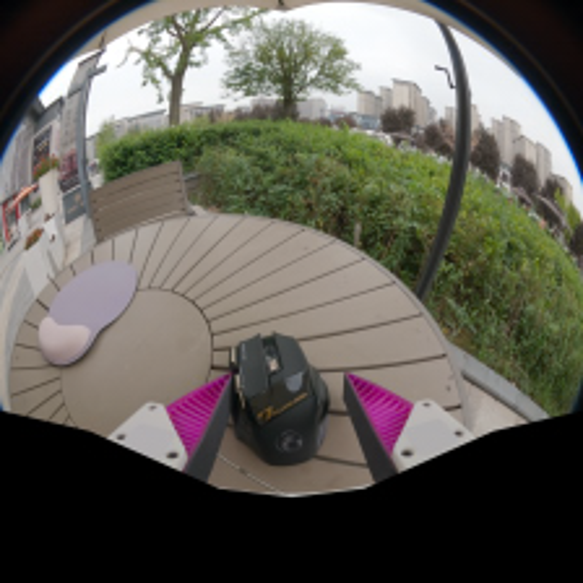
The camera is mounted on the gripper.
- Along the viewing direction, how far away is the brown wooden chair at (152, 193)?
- 0.813 metres.
